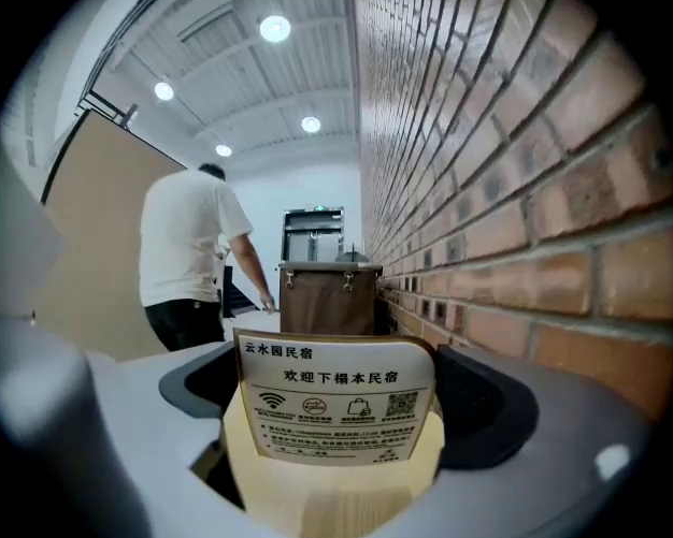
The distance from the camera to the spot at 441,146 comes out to 25 cm.
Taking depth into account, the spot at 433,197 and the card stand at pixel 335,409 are 41 cm apart.
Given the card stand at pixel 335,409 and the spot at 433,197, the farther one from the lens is the spot at 433,197.
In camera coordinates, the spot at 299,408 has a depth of 8 cm.
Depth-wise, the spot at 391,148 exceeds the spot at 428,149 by 33 cm.
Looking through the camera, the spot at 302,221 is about 458 cm away.
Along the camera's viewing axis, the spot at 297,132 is 417 cm out.
